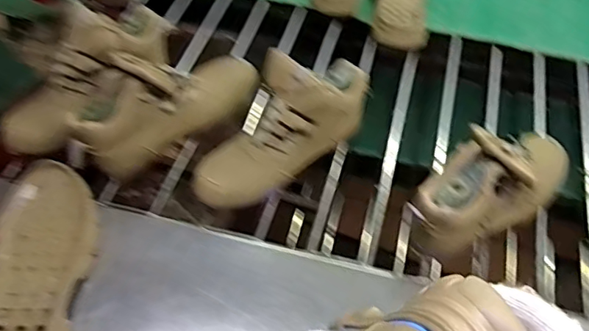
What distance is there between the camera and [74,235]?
1.861ft

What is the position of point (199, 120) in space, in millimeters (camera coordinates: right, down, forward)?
(-128, -60, 707)

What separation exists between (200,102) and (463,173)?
13.76 inches

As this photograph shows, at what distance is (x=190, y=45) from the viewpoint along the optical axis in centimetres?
85.3

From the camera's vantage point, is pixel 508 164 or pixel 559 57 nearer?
pixel 508 164

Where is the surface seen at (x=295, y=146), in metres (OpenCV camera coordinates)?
(0.002, -0.023, 0.647)

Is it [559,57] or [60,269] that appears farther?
[559,57]

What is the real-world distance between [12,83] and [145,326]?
1.300 feet

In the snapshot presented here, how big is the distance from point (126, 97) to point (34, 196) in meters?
0.155

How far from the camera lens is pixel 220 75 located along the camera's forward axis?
2.327 ft

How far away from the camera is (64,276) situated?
547mm

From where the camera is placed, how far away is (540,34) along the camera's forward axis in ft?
2.901

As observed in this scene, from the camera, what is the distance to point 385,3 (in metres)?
0.889

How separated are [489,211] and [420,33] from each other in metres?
0.382

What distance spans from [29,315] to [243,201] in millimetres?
265

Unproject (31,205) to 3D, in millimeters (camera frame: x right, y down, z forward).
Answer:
(-301, 46, 596)

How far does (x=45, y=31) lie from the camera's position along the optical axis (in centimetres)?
71.8

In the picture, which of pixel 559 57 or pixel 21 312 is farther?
pixel 559 57

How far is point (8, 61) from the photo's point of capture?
70.6cm

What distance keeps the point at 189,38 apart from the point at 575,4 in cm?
67.9

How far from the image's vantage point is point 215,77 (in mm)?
704
